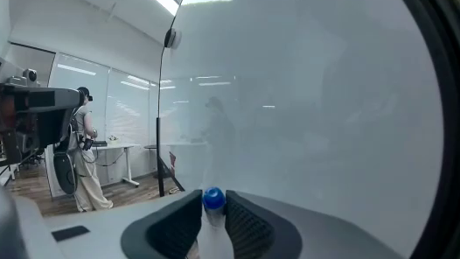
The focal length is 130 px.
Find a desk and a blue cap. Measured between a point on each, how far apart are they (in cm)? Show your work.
Desk: pixel (128, 147), depth ≈ 225.9 cm
Blue cap: pixel (214, 200), depth ≈ 7.8 cm
Gap across the image ≈ 165.4 cm
Depth gap = 225.9 - 7.8 = 218.1 cm
Straight-line distance = √(gap across the image² + depth gap²) = √(165.4² + 218.1²) = 273.7 cm
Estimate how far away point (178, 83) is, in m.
0.478
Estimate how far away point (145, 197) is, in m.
1.865
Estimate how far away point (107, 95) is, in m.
2.179
